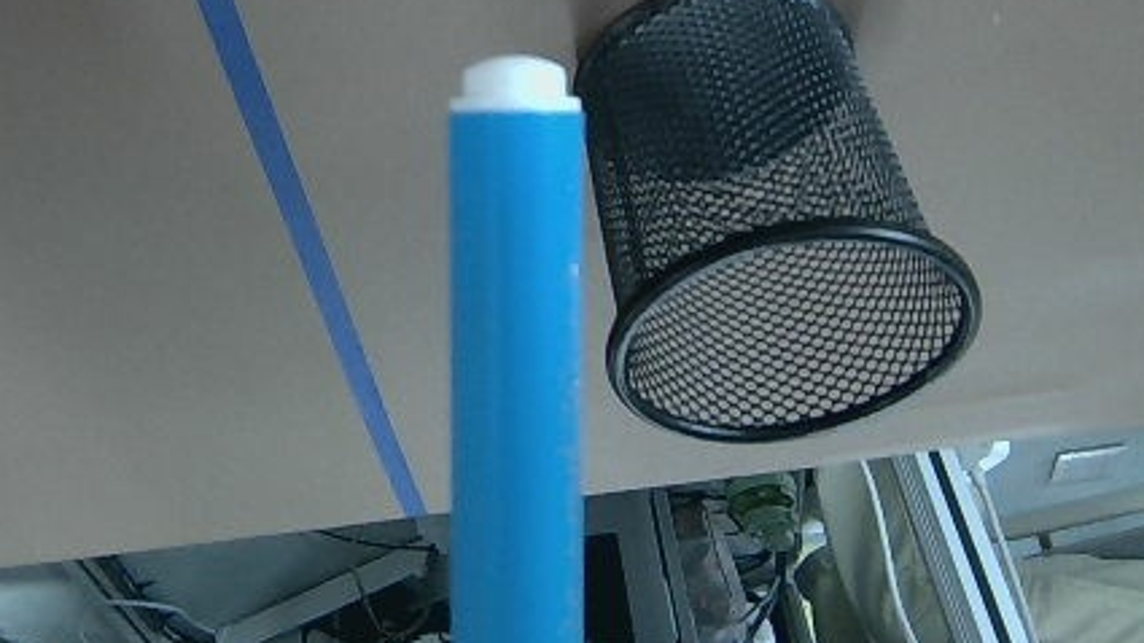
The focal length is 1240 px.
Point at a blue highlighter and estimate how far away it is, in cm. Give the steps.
Position in the image: (515, 426)
Edge pixels: (450, 429), (580, 429)
Apparent size = 580 - 450 = 130 px
Physical size: about 1.3 cm
Distance from the camera = focal length * physical size / apparent size = 1240 * 1.3 / 130 = 12.4 cm
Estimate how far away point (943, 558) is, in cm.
109.9
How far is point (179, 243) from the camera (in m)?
0.416
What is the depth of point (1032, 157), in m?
0.401
